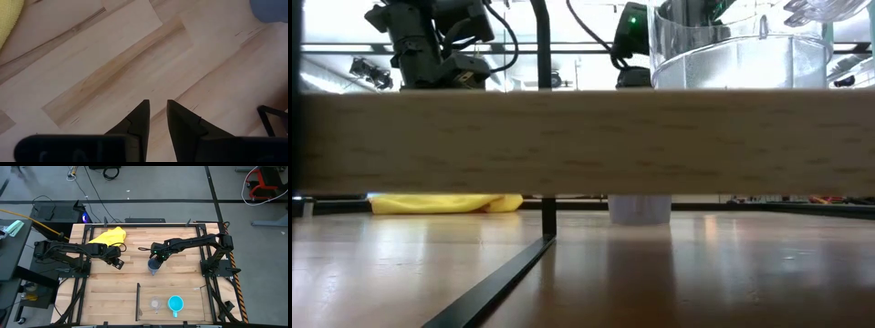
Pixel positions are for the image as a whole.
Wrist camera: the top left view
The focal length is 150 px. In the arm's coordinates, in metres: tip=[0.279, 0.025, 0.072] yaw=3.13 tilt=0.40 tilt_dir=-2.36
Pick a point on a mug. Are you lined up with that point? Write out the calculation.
Mug: at (271, 9)
Going straight down, the gripper lands at: (135, 94)
Error right in the picture ≈ 0.191 m
Error up in the picture ≈ 0.116 m
Picture right, in the arm's axes = (cos(yaw), sin(yaw)) = (cos(3.13), sin(3.13)) = (-1.000, 0.012)
Picture up, in the arm's axes = (-sin(yaw), cos(yaw)) = (-0.012, -1.000)
Move = error right × picture right + error up × picture up = 0.191 × (-1.000, 0.012) + 0.116 × (-0.012, -1.000) = (-0.192, -0.114) m
Target = tip + move = (0.279, 0.025) + (-0.192, -0.114) = (0.087, -0.089) m
Distance to move = √((-0.192)² + (-0.114)²) = 0.223 m
Lined up (within 0.02 m)? 0.223 ≥ 0.02, so no
